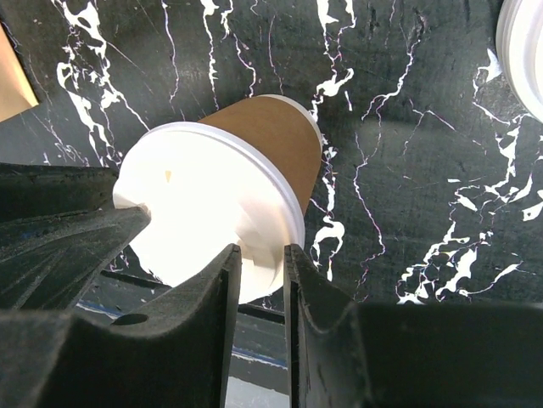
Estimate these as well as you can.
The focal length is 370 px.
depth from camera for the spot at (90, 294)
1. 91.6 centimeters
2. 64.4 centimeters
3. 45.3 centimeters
3

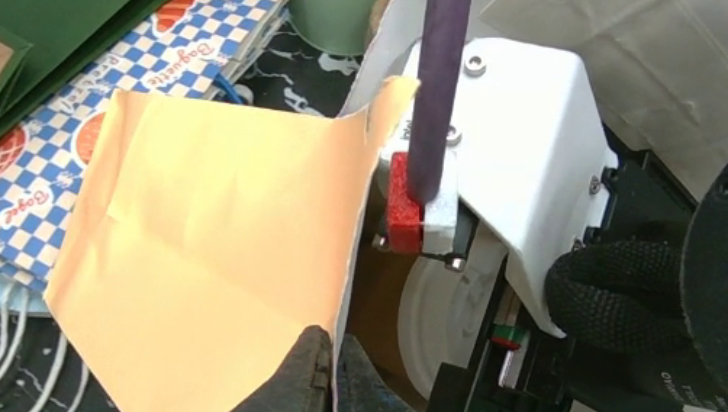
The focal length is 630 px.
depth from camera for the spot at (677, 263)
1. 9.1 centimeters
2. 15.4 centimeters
2

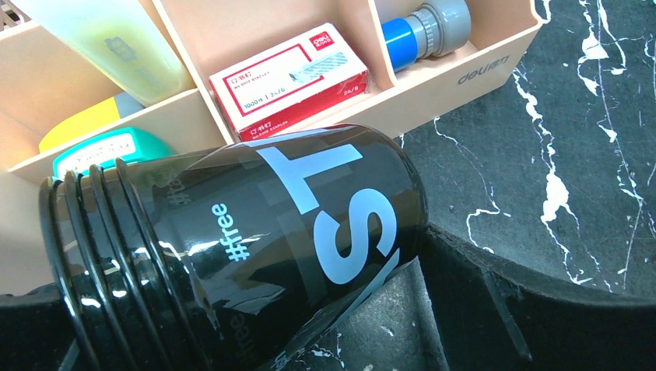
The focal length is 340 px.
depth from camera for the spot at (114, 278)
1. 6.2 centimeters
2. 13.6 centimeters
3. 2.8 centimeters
1

